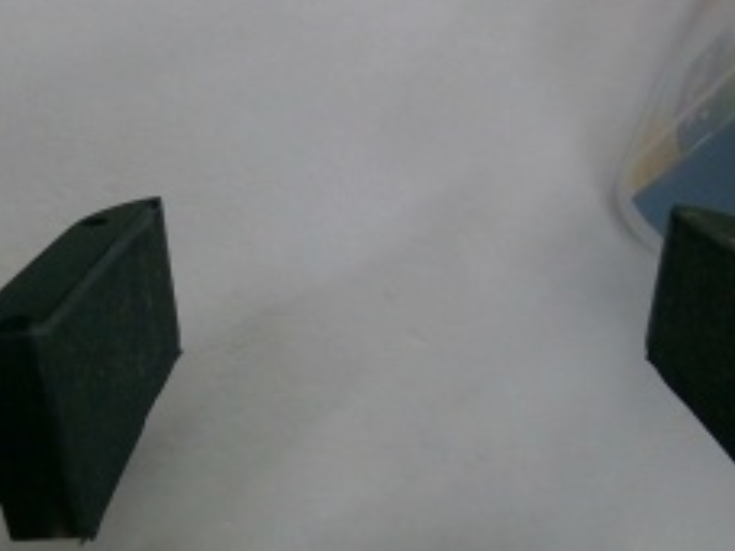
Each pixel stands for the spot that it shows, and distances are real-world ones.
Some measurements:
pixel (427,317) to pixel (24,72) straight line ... 4 inches
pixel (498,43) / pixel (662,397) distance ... 4 inches
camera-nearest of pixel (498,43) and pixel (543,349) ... pixel (543,349)
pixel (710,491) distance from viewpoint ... 6 inches
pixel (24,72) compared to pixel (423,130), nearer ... pixel (24,72)
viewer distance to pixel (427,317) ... 6 inches
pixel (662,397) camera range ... 6 inches
